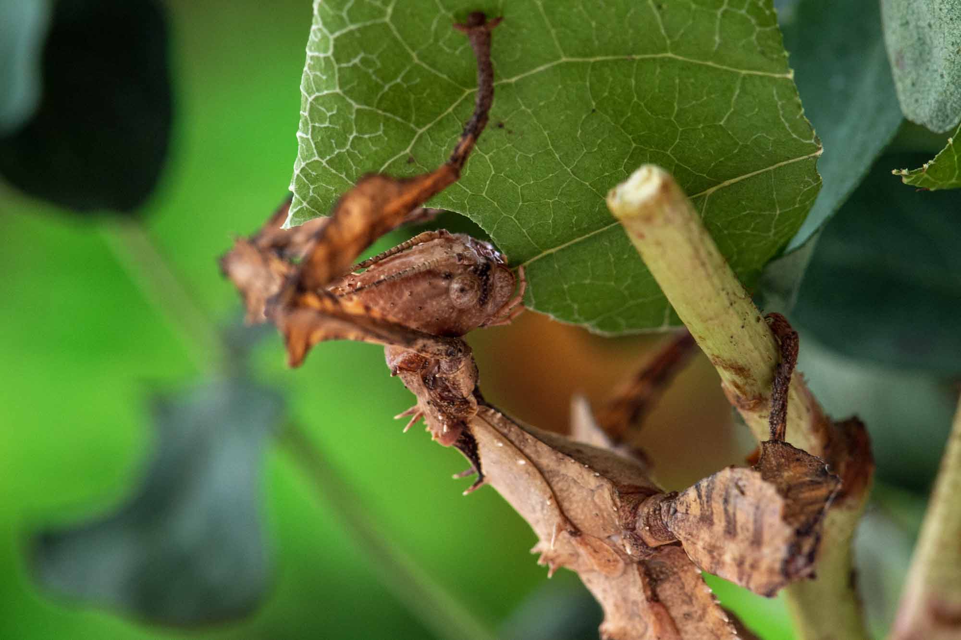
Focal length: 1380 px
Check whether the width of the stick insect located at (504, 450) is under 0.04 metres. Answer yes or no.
Yes.
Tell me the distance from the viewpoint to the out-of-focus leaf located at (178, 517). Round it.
Approx. 16 centimetres.
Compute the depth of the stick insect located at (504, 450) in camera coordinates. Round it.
Approx. 10 centimetres.
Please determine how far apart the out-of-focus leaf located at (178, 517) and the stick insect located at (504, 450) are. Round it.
Approx. 7 centimetres.
